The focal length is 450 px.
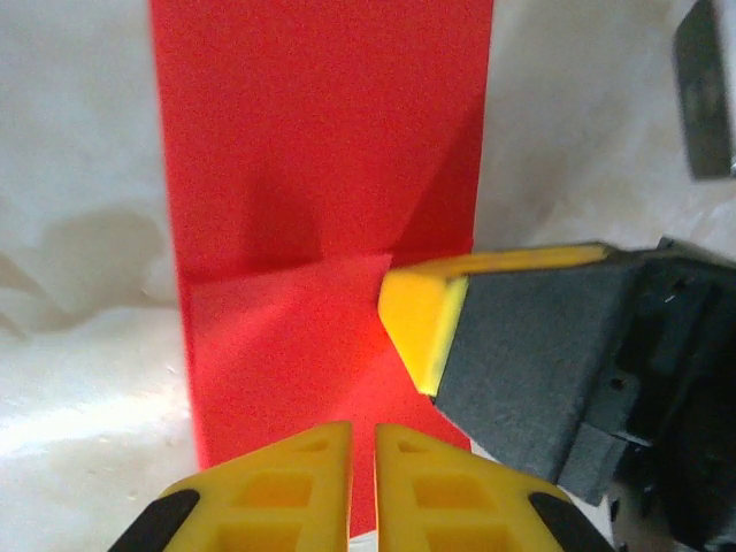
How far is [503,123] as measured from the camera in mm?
151

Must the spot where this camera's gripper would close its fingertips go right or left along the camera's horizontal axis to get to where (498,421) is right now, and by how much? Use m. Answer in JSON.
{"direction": "right", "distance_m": 0.033}

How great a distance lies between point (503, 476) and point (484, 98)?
119 millimetres

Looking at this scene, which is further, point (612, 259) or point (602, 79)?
point (602, 79)

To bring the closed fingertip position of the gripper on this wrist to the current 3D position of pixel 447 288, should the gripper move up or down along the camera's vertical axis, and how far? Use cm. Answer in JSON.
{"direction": "up", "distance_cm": 3.2}

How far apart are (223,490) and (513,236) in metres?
0.14

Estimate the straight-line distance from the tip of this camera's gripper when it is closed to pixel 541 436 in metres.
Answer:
0.04

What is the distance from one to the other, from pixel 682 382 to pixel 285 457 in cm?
8.4

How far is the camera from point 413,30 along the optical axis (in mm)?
127

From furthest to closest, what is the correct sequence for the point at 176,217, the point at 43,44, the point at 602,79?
the point at 602,79
the point at 176,217
the point at 43,44

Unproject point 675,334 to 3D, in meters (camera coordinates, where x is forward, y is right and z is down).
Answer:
(0.096, 0.068, 0.012)

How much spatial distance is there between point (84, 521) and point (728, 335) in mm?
161

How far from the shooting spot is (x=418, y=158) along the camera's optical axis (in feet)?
0.46

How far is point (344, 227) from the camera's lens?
0.438ft

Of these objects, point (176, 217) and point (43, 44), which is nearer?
point (43, 44)

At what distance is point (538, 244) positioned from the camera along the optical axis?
0.576 feet

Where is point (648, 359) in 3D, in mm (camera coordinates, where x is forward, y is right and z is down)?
(99, 63, 18)

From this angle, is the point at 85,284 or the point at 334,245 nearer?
the point at 85,284

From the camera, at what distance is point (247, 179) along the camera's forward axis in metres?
0.12

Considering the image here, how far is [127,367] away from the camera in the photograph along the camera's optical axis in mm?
115

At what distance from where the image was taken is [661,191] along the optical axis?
8.11 inches

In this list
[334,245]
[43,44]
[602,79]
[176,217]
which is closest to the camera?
[43,44]

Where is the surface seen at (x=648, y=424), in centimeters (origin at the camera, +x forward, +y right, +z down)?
(10.1, 6.5, 3.3)

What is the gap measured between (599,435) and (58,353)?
0.420 feet

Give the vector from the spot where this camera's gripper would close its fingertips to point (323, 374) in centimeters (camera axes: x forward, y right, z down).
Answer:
(5.0, -1.2, -0.4)

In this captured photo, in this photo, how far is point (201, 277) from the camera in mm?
118
